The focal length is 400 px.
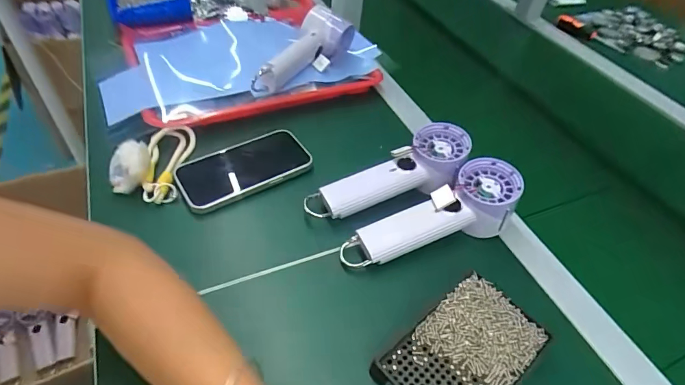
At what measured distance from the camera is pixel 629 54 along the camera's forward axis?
771mm

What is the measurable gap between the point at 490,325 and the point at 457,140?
0.674 feet

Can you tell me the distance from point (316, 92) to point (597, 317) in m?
0.401

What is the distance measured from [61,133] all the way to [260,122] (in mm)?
865

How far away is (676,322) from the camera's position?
585 millimetres

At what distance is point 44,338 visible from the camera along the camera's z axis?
94.1 centimetres

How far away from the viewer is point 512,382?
0.317 metres

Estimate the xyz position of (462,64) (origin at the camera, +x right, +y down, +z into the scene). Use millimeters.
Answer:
(285, -303, 954)

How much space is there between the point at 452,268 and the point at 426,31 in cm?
54.4

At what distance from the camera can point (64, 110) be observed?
0.992m

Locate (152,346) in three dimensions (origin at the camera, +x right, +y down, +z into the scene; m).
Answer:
(-0.124, 0.100, 0.261)

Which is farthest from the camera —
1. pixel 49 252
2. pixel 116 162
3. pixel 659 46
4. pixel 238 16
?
pixel 659 46

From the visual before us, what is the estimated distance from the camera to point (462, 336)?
13.25 inches

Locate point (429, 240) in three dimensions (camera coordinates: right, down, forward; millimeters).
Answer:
(86, 47, 395)

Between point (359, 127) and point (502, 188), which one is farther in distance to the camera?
point (359, 127)

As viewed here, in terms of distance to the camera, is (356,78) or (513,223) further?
(356,78)

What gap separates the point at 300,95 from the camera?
0.507m

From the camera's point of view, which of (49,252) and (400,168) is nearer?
(49,252)

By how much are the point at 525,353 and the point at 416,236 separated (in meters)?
0.132

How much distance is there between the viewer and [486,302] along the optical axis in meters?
0.353

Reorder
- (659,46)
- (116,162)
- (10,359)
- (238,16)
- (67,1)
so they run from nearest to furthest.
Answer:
(116,162)
(238,16)
(659,46)
(10,359)
(67,1)

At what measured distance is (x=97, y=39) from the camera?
613mm

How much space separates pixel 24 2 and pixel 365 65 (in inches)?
49.14
